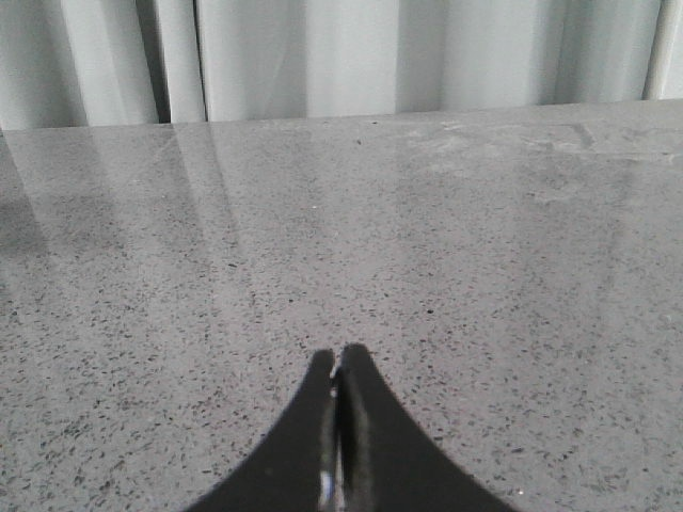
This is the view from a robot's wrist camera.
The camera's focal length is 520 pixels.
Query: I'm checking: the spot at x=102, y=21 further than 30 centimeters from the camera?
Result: yep
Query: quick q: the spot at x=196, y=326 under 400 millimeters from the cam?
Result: yep
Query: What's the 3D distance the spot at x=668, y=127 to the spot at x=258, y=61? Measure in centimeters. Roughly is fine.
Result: Roughly 44 centimeters.
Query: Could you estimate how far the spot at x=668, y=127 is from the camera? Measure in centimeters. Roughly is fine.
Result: About 53 centimeters from the camera.
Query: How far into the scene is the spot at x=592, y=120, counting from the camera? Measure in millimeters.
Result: It's about 569 millimeters away.
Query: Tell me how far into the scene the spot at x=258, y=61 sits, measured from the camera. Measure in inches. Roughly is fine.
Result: The spot at x=258, y=61 sits about 24 inches away.
